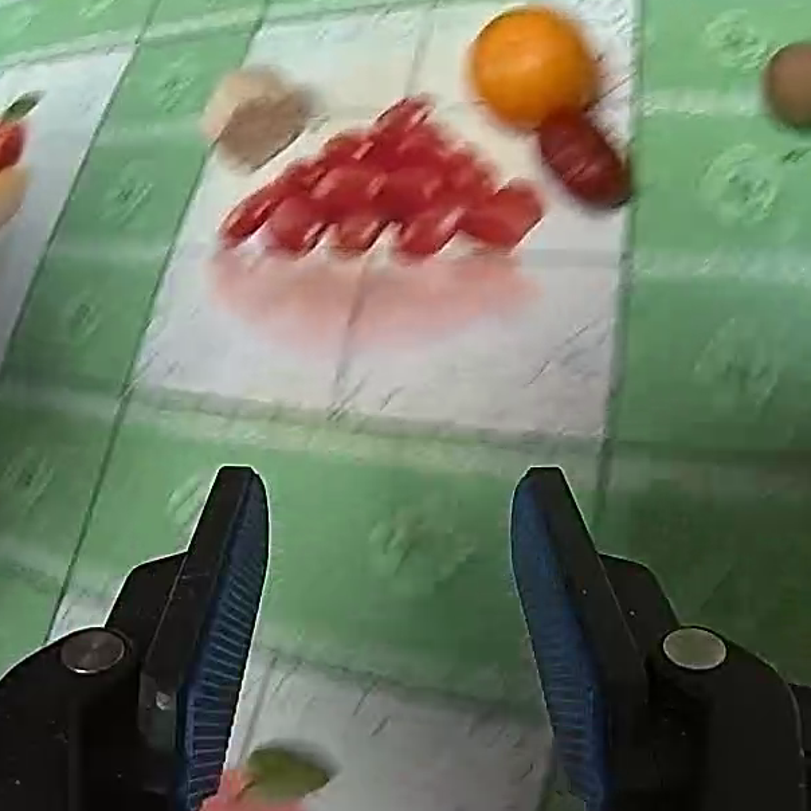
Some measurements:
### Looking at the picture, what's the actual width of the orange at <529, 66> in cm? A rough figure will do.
3 cm.

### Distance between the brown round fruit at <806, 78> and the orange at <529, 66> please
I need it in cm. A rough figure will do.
7 cm.

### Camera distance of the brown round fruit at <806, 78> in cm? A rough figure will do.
18 cm.

